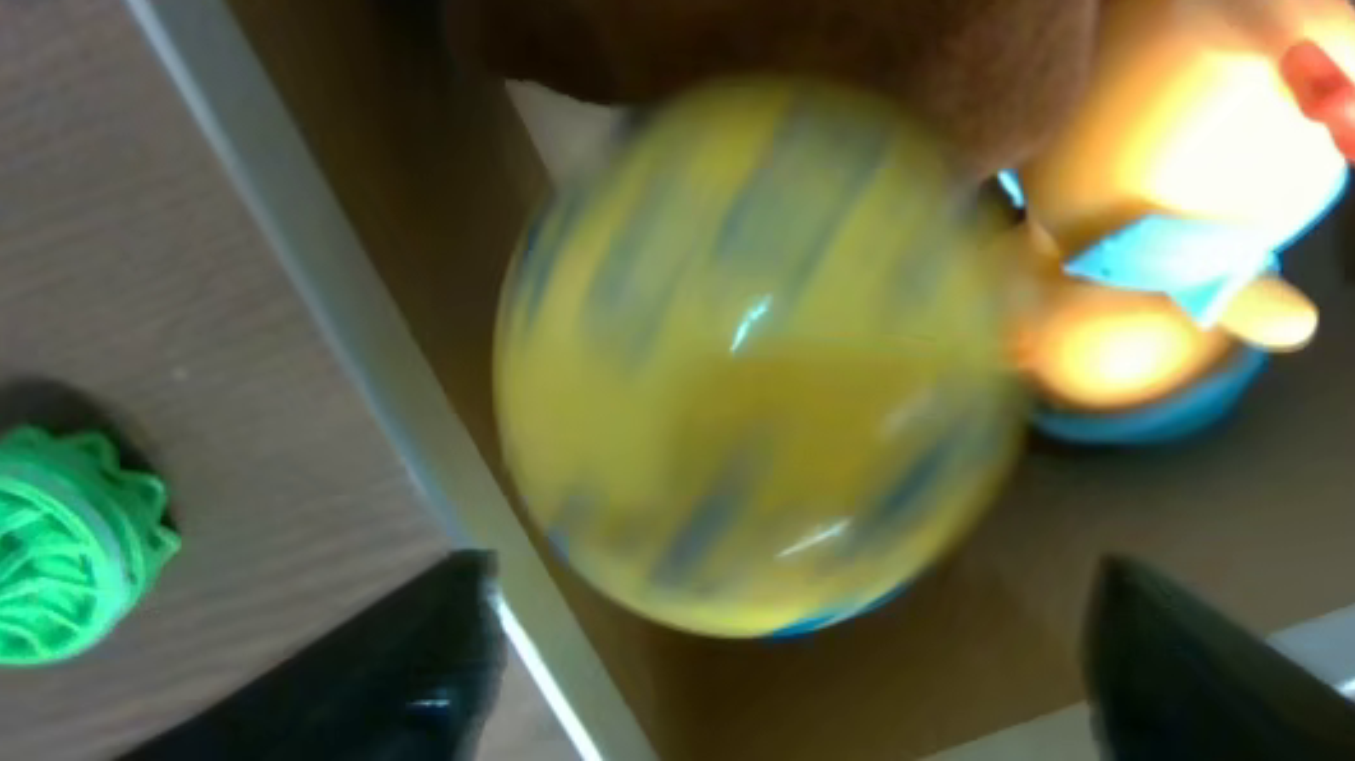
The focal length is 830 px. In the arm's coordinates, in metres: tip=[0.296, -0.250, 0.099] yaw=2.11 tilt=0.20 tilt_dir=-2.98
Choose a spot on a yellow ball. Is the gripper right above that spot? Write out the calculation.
Yellow ball: pixel (759, 402)
Where the gripper would land: (742, 320)
Error right in the image ~ -0.002 m
Error up in the image ~ 0.023 m (measured parallel to the ground, though from here the point appears below the landing spot)
Image right, in the arm's axes = (cos(yaw), sin(yaw)) = (cos(2.11), sin(2.11)) = (-0.513, 0.858)
Image up, in the arm's axes = (-sin(yaw), cos(yaw)) = (-0.858, -0.513)
Move = error right * image right + error up * image up = -0.002 * (-0.513, 0.858) + 0.023 * (-0.858, -0.513) = (-0.019, -0.014) m
New position = tip + move = (0.296, -0.250) + (-0.019, -0.014) = (0.277, -0.264) m
Distance to move = sqrt((-0.019)**2 + (-0.014)**2) = 0.024 m
Lined up (within 0.02 m)? 0.024 >= 0.02, so no
